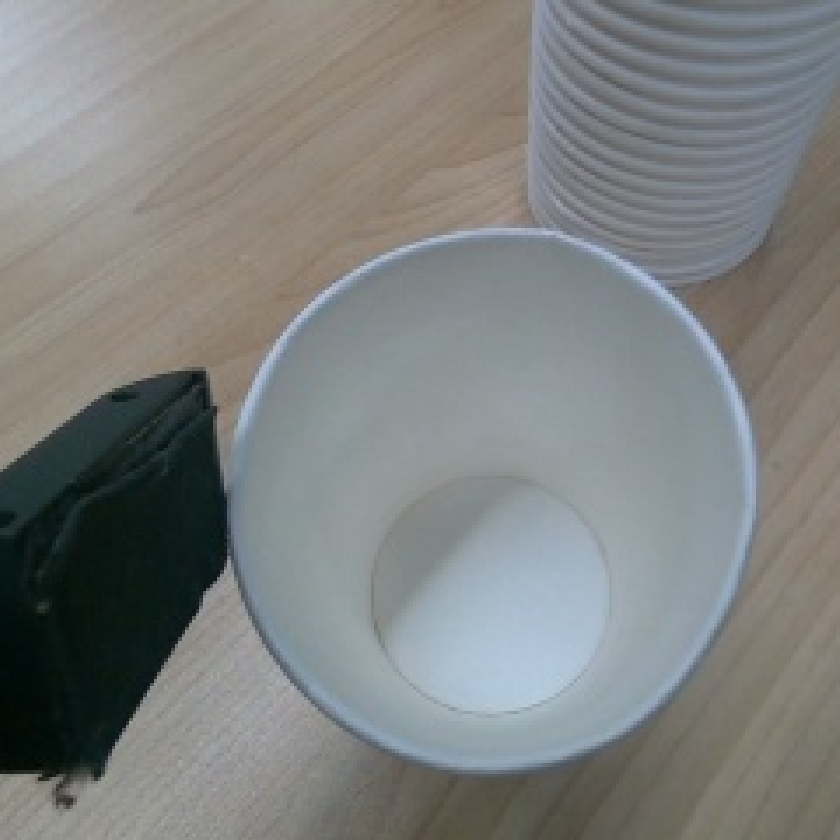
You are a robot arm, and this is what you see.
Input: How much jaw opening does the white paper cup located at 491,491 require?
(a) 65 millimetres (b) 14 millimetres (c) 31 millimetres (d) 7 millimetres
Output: (a)
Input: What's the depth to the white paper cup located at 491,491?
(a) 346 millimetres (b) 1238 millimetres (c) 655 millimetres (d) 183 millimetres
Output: (d)
